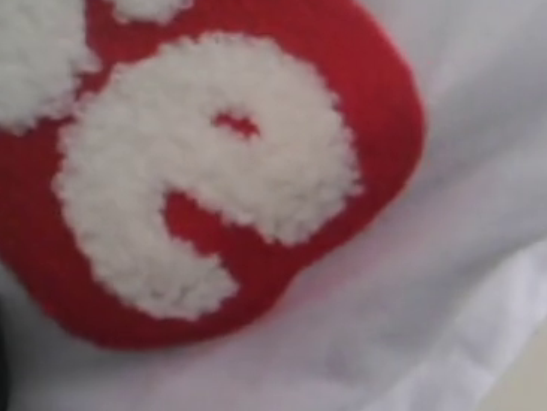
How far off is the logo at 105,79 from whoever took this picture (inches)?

4.3 in

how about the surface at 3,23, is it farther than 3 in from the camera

yes

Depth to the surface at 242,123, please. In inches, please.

4.5 in

